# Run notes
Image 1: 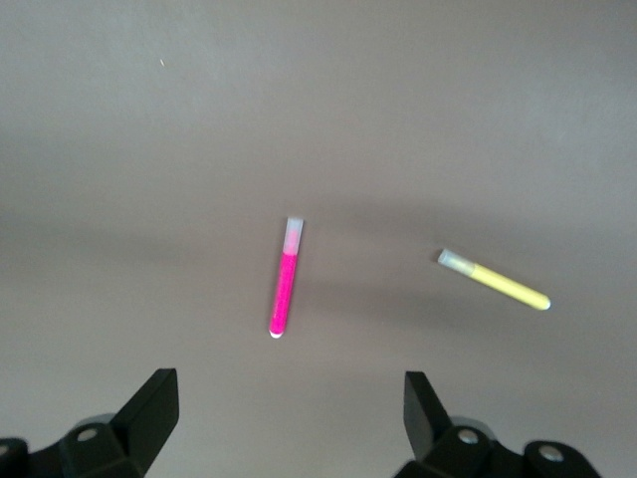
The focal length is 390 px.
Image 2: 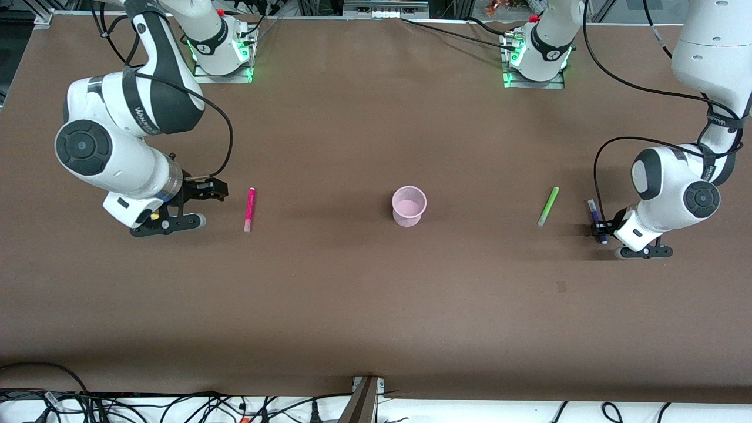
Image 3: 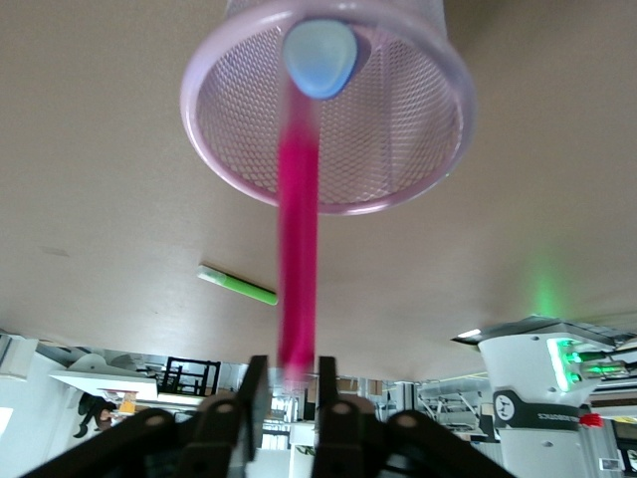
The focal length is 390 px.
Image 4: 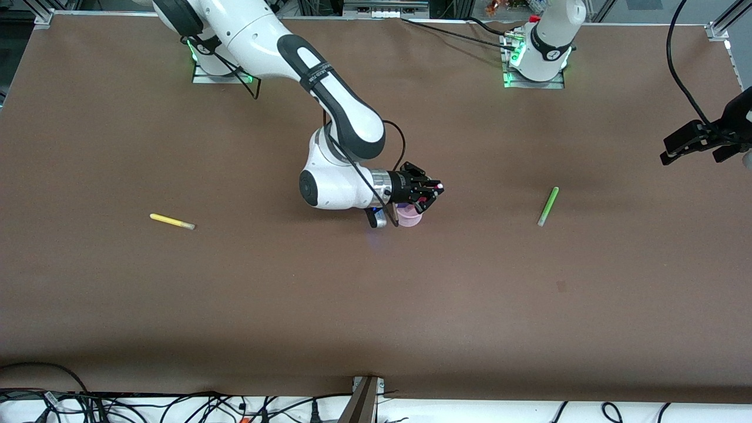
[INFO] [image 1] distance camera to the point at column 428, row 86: 35.4 cm
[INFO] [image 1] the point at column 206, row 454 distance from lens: 47.1 cm
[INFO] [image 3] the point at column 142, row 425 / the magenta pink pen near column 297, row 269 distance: 6.2 cm
